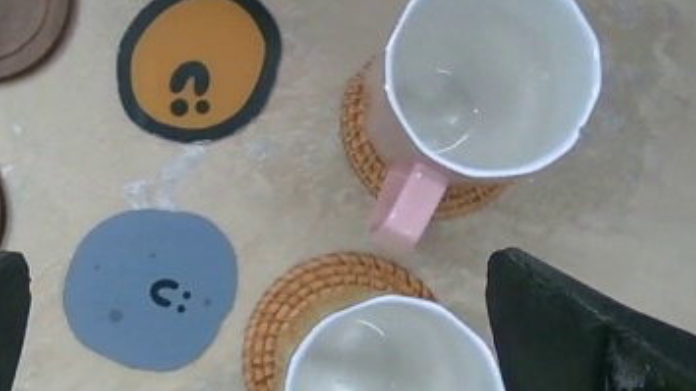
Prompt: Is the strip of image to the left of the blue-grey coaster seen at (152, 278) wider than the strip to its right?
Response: no

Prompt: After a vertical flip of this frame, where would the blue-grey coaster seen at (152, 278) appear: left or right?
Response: left

